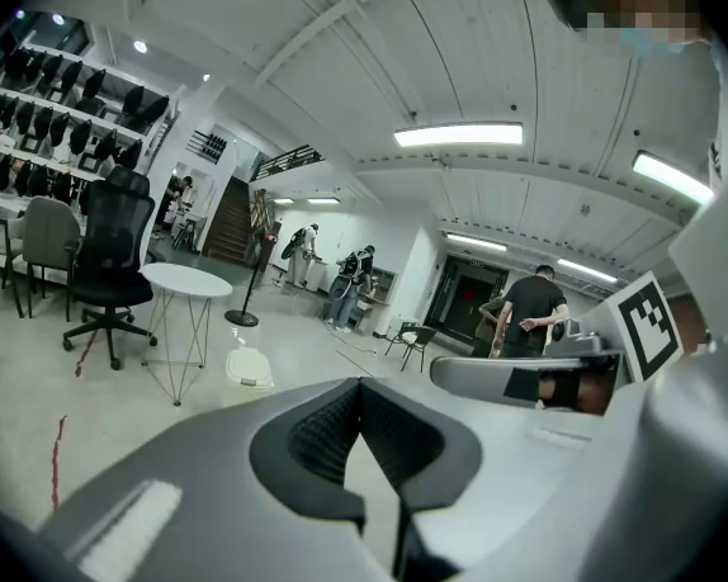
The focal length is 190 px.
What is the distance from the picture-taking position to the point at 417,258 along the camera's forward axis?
386.6cm

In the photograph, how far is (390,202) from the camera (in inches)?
156.31

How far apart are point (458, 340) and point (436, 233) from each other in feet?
10.408

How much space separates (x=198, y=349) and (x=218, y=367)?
260 mm

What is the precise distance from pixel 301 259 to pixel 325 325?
1.861m

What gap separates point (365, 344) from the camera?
9.977 feet

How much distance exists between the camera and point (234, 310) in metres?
2.100

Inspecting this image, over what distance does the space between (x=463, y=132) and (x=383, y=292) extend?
280.0 cm

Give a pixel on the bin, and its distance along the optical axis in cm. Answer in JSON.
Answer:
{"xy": [247, 372], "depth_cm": 74.1}

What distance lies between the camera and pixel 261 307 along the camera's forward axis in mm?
2631

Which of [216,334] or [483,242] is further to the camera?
[483,242]

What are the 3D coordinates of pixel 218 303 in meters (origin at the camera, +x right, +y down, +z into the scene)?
(-1.856, 0.175, 2.103)

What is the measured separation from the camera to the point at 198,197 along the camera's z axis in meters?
4.172

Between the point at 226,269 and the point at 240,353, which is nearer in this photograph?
the point at 240,353

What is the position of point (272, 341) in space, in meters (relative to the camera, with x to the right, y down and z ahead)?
(-0.985, 0.552, 1.912)

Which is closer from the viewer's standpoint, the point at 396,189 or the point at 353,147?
the point at 353,147

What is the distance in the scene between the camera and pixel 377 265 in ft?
12.679

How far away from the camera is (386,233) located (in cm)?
388.2
